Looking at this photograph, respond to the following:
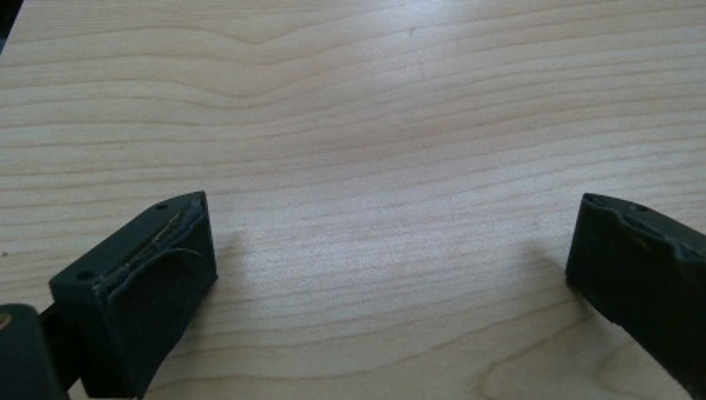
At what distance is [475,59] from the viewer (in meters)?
0.159

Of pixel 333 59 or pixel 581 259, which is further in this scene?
pixel 333 59

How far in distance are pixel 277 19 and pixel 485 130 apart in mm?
109

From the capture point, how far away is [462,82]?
6.09 inches

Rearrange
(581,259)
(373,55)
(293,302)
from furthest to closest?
(373,55)
(293,302)
(581,259)

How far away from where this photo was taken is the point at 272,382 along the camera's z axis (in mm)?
114

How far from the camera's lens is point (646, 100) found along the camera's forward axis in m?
0.150

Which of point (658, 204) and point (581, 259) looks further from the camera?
point (658, 204)

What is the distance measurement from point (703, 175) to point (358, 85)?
0.453 feet

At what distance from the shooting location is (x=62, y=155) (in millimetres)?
145

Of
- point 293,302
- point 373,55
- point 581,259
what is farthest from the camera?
point 373,55

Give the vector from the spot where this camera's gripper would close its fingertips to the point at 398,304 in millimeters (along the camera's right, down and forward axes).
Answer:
(6, 27, 8)

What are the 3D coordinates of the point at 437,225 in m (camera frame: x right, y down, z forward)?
(0.030, 0.009, 0.131)

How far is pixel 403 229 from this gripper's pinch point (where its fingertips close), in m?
0.020

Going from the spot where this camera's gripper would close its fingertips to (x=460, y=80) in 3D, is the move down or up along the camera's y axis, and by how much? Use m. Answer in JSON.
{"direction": "up", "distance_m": 0.059}

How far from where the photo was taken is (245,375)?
0.114m

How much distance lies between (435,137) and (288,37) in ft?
0.271

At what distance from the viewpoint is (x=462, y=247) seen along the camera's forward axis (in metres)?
0.128

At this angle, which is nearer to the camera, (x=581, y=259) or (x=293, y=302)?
(x=581, y=259)

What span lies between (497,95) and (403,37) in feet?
0.164

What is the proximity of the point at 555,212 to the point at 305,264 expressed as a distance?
93 millimetres

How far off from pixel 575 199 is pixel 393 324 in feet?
0.270

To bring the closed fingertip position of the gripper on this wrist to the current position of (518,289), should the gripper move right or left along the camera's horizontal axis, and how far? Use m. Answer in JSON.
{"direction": "right", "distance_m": 0.047}

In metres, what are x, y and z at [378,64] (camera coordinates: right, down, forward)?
(0.011, -0.060, 0.159)

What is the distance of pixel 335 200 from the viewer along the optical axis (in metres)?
0.135

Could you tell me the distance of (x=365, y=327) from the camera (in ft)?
0.390

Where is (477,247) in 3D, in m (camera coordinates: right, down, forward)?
(0.044, 0.017, 0.128)
